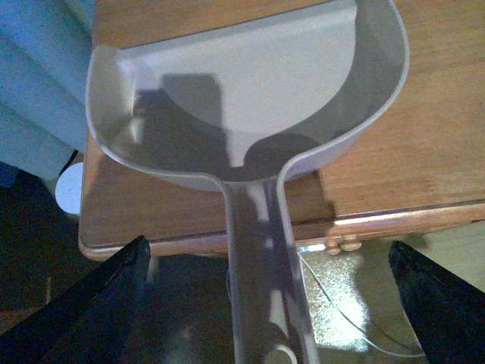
to get to the beige dustpan at <250, 84>, which way does the gripper go and how far on each axis
(Unit: centimeters) Answer: left by 0.2, up by 1.8 and forward by 17.8
